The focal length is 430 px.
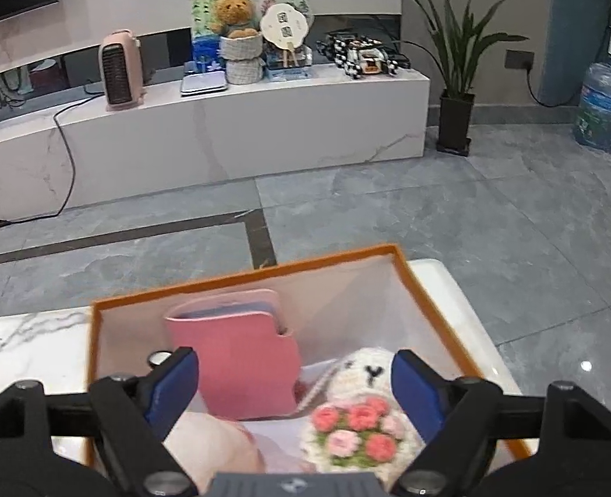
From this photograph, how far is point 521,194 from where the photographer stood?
1.357 metres

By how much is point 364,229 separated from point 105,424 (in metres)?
1.158

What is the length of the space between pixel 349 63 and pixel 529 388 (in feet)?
3.781

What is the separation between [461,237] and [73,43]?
4.690 ft

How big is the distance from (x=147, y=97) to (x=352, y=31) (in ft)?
2.560

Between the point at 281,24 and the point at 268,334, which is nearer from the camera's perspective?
the point at 268,334

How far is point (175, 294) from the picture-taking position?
0.907 ft

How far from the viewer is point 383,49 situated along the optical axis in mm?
1428

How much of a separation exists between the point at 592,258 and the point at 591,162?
74.1cm

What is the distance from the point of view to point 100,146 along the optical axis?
49.59 inches

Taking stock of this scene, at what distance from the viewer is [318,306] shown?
319mm

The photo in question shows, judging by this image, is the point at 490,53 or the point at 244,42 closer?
the point at 244,42

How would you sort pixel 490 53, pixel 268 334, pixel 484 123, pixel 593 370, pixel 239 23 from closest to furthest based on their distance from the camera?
pixel 268 334 < pixel 593 370 < pixel 239 23 < pixel 490 53 < pixel 484 123

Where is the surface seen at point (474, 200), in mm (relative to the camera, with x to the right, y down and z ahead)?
(541, -154, 1325)

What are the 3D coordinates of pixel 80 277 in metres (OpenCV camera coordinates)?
(-0.613, 0.078, 1.083)

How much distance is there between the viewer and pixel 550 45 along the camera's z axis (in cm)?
163.9

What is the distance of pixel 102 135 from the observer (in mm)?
1240

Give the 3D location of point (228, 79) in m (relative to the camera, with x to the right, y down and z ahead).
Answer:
(-0.256, -0.561, 1.366)

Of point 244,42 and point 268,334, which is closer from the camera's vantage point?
point 268,334

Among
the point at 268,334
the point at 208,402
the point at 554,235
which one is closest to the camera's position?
the point at 268,334

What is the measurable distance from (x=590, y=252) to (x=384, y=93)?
0.830m

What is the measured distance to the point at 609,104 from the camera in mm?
1487

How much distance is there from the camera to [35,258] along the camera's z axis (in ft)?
3.790
